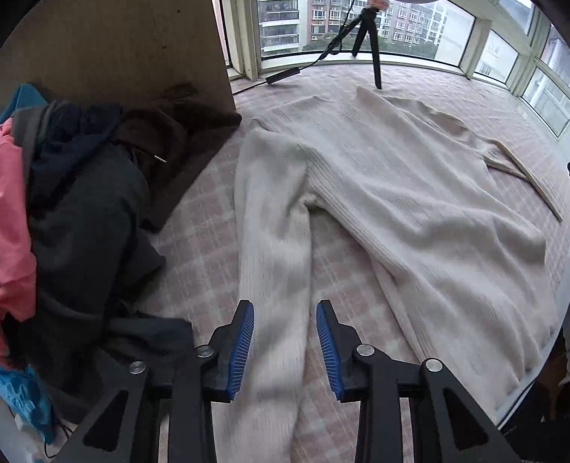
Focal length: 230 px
Tell me the depth offset from the surface at (117, 231) to the surface at (172, 163). Roughly is fine. Taking the surface at (117, 231) as the reference, the surface at (172, 163) is farther away by 10 centimetres.
please estimate depth for the surface at (256, 145)
Roughly is fine. The depth of the surface at (256, 145) is 29 centimetres.
How far is the surface at (250, 364) from where the picture was taken? Roughly is fine. Relative to the camera, the surface at (250, 364) sits at a depth of 17 centimetres.
Given the surface at (285, 117) and the surface at (316, 205), return the one closer to the camera. When the surface at (285, 117) and the surface at (316, 205) are compared by distance to the camera, the closer is the surface at (316, 205).
